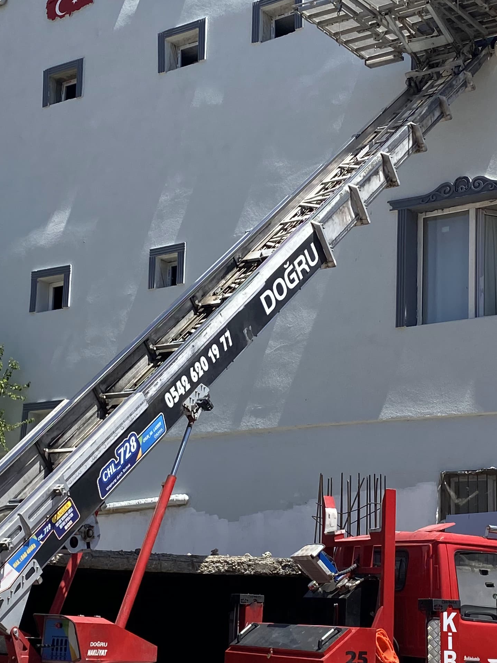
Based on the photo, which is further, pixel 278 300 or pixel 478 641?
pixel 278 300

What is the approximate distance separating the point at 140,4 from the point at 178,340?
1175 centimetres

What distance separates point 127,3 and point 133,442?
13.8 m

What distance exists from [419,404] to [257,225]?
4.23 meters

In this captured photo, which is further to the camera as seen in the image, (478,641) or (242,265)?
(242,265)

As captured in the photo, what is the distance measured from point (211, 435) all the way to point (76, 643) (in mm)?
9489

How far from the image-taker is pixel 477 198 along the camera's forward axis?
56.5 feet

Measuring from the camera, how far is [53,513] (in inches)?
395

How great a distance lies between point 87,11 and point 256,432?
937 centimetres

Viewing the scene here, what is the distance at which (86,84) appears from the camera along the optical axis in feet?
75.5

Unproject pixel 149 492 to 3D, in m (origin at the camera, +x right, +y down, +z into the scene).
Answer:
(-1.54, 2.51, 19.71)

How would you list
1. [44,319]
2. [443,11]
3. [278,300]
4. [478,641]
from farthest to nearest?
[44,319], [443,11], [278,300], [478,641]

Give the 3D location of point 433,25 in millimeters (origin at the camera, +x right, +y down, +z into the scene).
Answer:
(2524, -4170, 17436)

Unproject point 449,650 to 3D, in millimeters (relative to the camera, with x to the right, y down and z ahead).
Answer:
(1628, 2579, 10143)

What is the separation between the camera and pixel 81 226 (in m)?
22.2

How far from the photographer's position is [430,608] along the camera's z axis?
10162mm

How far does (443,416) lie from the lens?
16627mm

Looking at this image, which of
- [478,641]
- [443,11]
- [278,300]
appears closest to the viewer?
[478,641]

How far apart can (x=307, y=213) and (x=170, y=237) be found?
20.7 feet

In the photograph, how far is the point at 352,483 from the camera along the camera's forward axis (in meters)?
17.3

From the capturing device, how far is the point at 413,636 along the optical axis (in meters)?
10.9

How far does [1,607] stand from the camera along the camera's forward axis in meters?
9.61

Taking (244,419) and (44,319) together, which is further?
(44,319)
